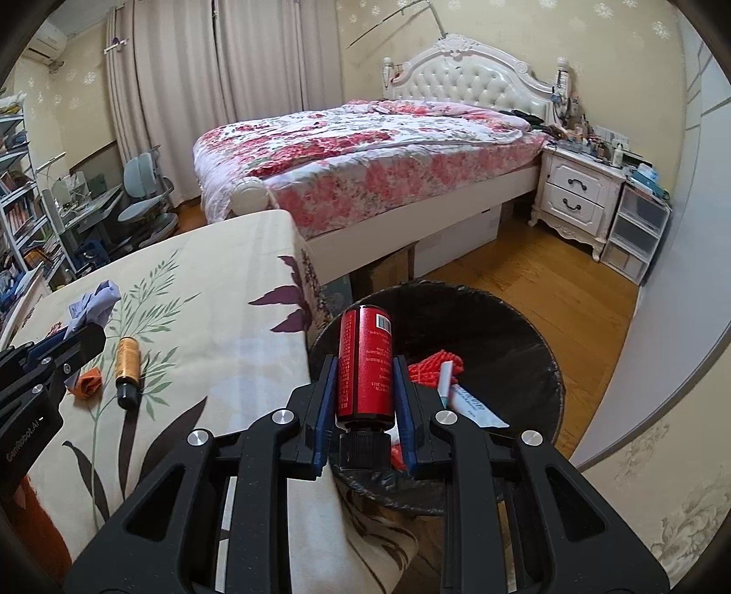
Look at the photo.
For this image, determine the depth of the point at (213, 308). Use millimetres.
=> The z-distance from the camera to the point at (213, 308) is 250 mm.
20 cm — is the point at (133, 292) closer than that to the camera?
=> No.
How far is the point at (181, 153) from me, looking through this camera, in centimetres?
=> Relative to the camera, the point at (181, 153) sits at a depth of 205.5 cm.
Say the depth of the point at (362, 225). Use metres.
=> The point at (362, 225) is at a depth of 0.852 m.
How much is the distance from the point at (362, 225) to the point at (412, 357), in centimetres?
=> Going straight from the point at (362, 225) to the point at (412, 357) covers 54.8 cm.
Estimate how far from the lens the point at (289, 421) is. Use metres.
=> The distance between the lens and the point at (289, 421) is 0.074 m.
